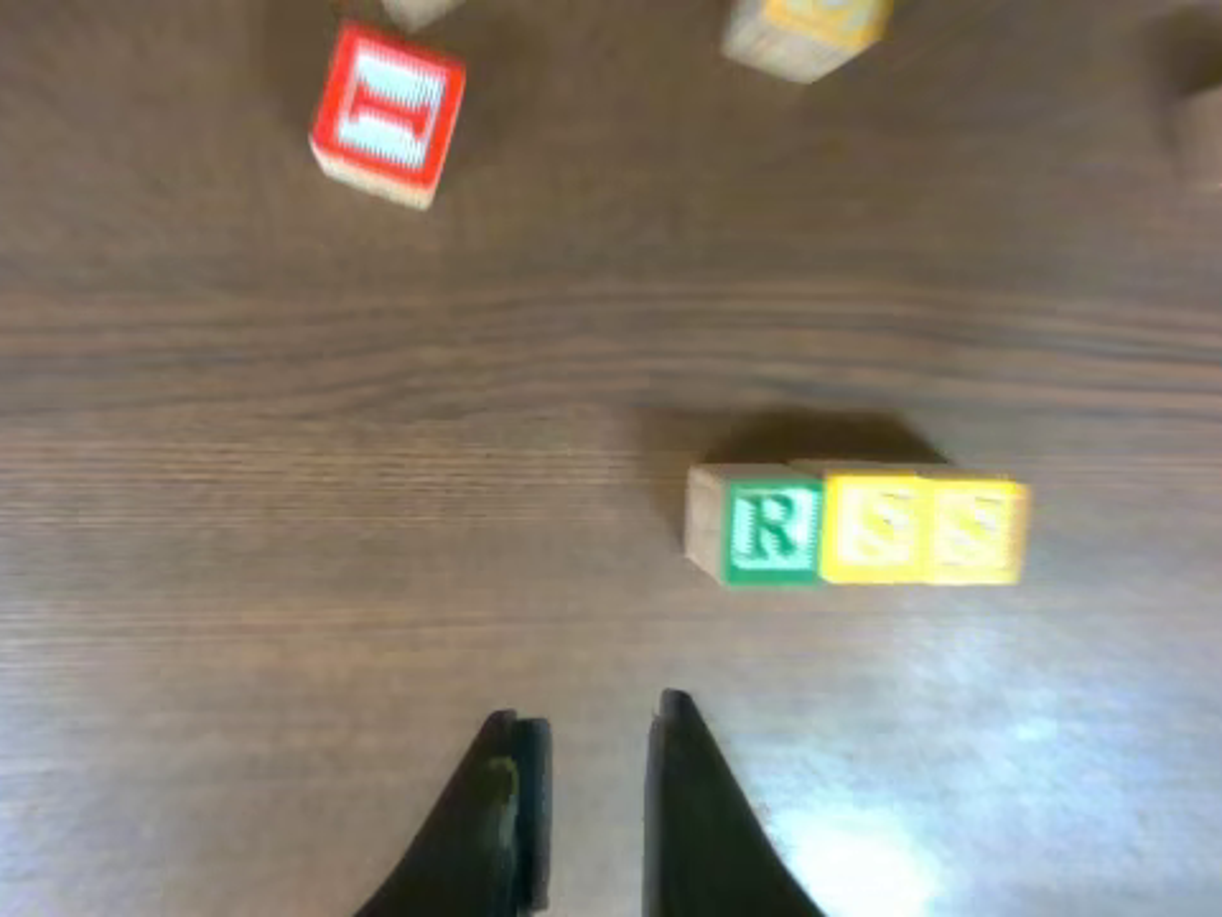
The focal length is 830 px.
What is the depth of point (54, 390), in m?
0.222
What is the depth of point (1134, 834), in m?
0.307
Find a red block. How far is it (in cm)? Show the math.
Location: (390, 110)
Opposite edges: (323, 95), (449, 137)
Span in the image = √((449 − 323)² + (137 − 95)²) = 133 px
Actual span ≈ 3.1 cm
Distance from the camera = focal length × actual span / span in the image = 830 × 3.1 / 133 = 19.3 cm
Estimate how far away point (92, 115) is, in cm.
21.4
